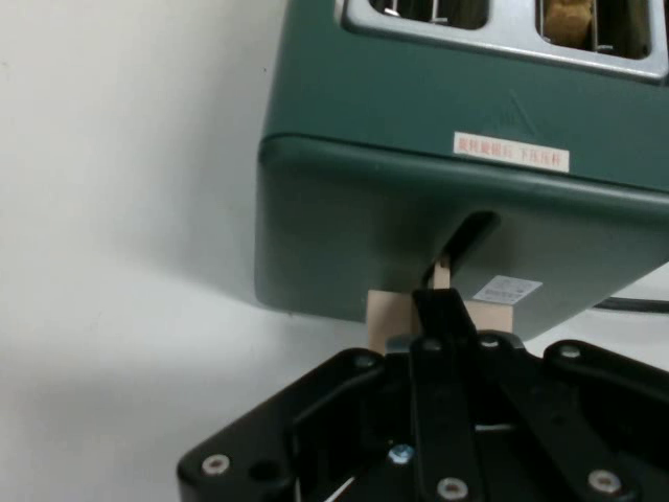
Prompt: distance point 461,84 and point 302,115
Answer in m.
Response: It comes to 0.043 m.

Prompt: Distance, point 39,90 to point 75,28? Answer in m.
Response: They're about 0.042 m apart.

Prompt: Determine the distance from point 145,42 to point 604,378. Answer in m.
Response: approx 0.299 m

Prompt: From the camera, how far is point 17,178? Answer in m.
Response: I'd say 0.312 m.

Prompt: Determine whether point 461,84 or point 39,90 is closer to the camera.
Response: Pretty sure it's point 461,84.

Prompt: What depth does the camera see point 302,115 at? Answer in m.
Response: 0.160 m, roughly.

